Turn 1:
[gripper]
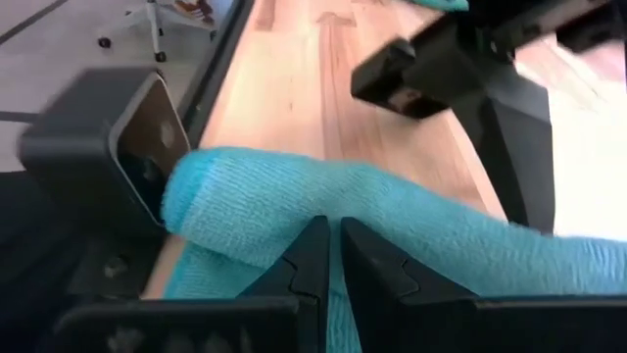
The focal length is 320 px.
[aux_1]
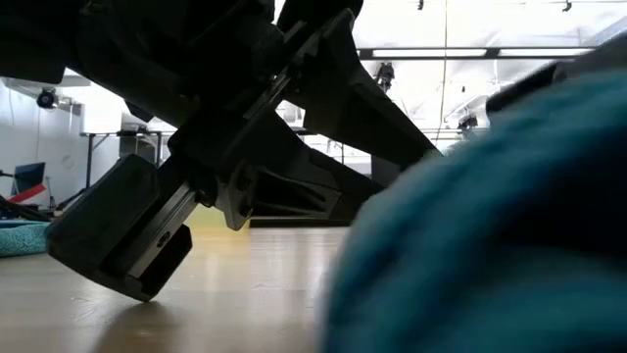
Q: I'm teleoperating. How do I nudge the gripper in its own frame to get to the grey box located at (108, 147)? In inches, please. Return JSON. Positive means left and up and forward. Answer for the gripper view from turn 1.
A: {"left_in": 2.6, "up_in": 1.3, "forward_in": -0.5}
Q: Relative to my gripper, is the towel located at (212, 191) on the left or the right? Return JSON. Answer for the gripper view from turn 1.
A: {"value": "left"}
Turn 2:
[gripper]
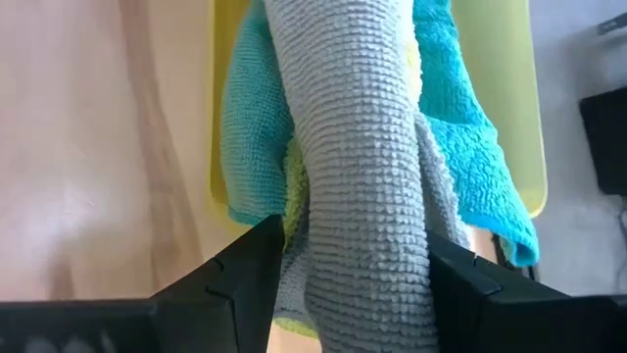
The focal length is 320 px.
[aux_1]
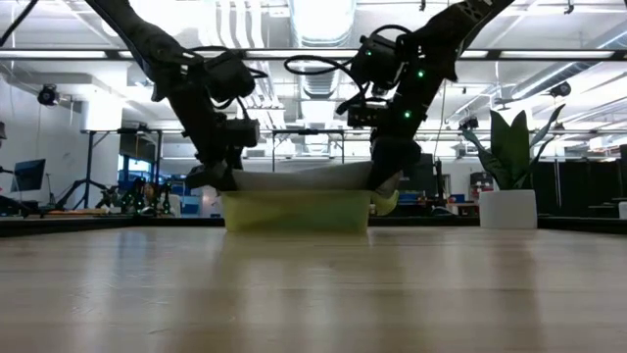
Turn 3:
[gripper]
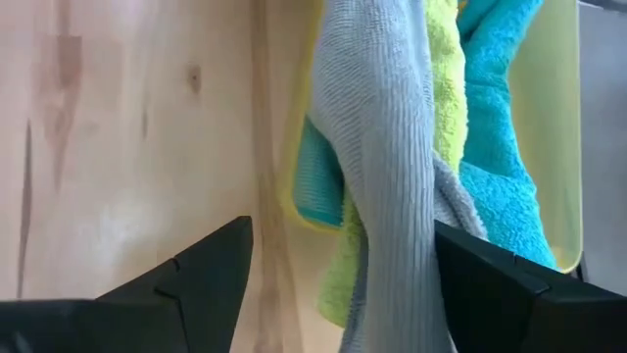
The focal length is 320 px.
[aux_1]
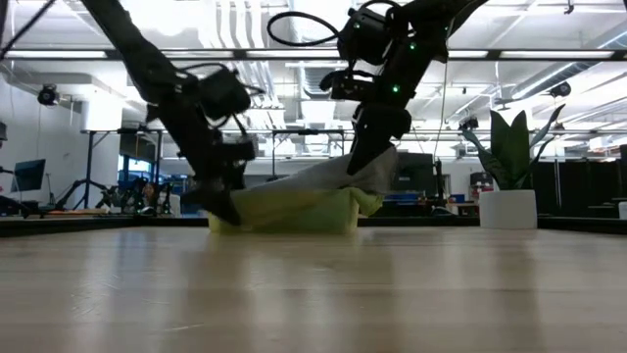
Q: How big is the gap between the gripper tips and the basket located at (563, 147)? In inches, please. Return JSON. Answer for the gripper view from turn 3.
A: {"value_in": 7.7}
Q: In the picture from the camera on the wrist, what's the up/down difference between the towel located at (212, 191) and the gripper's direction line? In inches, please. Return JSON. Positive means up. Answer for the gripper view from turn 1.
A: {"up_in": 0.6}
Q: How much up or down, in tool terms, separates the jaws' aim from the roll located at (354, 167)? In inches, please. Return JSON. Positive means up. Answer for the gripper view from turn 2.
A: {"up_in": 1.2}
